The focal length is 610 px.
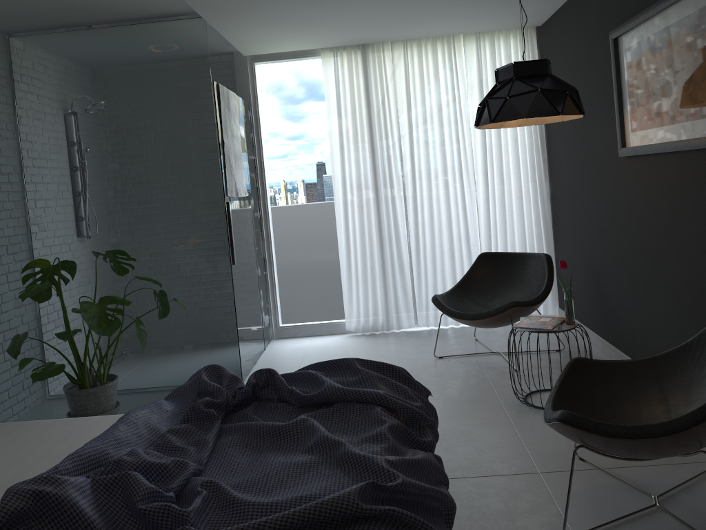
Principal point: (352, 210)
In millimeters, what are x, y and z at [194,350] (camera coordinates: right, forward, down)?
(-1103, 4245, 972)

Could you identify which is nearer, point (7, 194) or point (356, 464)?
point (356, 464)

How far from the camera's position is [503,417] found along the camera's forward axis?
3261 mm

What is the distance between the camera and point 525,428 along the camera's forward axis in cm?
310

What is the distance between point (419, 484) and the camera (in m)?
1.59

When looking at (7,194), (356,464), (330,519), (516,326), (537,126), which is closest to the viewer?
(330,519)

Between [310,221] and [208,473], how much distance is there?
3681mm

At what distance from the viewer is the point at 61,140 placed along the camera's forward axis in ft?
13.8

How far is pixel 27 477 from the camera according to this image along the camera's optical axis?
2038 millimetres

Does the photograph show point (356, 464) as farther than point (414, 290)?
No

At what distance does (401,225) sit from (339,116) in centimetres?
108

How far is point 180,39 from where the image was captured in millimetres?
4144

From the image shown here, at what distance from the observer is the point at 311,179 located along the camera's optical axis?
541 cm

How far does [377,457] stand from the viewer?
5.36ft

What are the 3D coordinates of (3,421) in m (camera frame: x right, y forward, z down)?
(-2.19, 3.81, 1.32)

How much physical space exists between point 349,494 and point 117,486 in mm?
628

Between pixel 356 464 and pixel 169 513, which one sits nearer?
pixel 169 513

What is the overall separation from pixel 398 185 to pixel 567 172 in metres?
1.38

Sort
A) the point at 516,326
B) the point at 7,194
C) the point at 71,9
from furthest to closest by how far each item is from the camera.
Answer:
1. the point at 7,194
2. the point at 71,9
3. the point at 516,326

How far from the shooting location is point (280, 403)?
2192mm

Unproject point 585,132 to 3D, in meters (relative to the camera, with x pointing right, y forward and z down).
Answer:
(1.60, 4.19, -0.54)

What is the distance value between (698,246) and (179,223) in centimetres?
312

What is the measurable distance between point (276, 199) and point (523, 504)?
3546 mm
